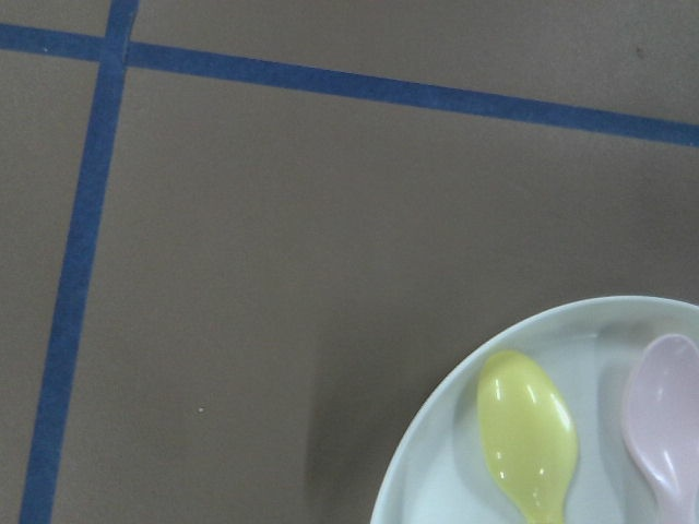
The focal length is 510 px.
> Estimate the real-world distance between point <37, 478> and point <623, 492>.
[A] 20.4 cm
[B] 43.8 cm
[A]
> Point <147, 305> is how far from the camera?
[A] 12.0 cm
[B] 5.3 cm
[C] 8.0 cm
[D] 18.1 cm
[D]
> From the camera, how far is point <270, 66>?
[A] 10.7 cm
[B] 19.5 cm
[B]
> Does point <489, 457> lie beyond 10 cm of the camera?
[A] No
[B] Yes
[B]
